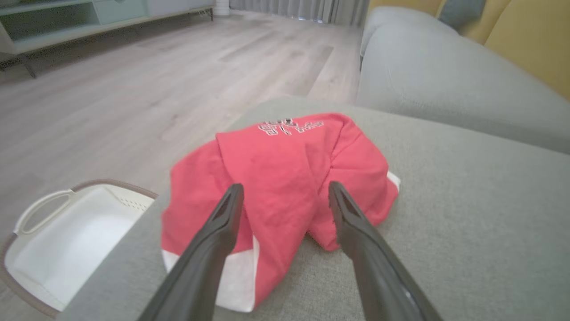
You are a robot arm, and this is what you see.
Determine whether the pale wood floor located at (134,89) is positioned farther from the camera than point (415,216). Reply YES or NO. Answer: YES
